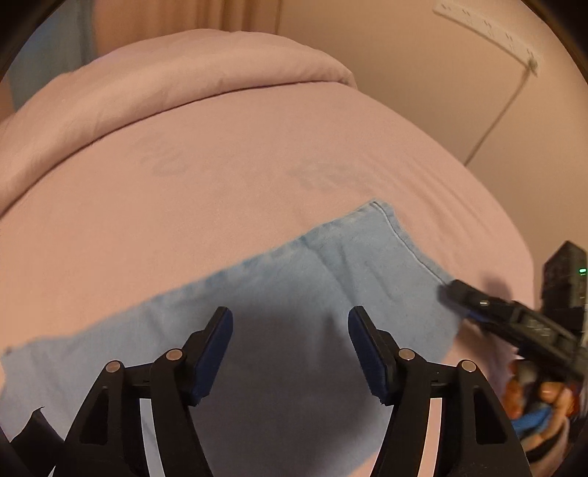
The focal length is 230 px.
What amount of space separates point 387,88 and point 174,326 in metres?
0.929

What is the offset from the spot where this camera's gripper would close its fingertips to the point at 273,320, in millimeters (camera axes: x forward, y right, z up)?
(14, -13, -12)

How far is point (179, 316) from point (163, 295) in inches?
0.81

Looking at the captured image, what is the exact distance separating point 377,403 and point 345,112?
1.342ft

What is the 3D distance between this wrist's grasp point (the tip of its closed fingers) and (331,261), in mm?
59

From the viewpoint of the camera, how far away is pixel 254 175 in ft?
0.712

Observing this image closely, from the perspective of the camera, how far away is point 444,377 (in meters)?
0.061

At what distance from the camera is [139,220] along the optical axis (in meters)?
0.172

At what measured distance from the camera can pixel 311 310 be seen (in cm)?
15.2

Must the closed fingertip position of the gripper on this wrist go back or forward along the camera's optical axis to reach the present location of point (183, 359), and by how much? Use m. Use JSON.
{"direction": "back", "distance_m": 0.062}

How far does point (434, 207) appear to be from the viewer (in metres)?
0.235

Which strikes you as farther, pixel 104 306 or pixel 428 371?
pixel 104 306

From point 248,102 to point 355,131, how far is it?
0.589ft

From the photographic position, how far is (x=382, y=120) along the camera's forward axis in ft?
1.138

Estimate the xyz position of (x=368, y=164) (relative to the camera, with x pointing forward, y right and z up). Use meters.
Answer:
(0.255, 0.093, 0.106)

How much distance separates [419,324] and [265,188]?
0.591ft

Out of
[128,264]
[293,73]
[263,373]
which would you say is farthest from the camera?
[293,73]

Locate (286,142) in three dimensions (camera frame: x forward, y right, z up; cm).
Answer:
(25.6, -0.8, 13.2)

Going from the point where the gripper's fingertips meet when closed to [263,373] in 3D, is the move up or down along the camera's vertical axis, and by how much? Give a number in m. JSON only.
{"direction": "down", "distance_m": 0.041}

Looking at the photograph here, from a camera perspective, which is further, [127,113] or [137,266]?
[127,113]

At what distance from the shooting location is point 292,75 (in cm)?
37.1

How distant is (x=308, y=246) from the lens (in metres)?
0.179

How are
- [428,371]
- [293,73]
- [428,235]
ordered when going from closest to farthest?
1. [428,371]
2. [428,235]
3. [293,73]

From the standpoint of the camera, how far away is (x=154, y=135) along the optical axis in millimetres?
241

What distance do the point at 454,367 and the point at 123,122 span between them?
0.452 metres

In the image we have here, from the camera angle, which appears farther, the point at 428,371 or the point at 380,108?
the point at 380,108

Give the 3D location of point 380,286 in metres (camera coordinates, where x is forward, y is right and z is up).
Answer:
(0.167, 0.069, -0.028)
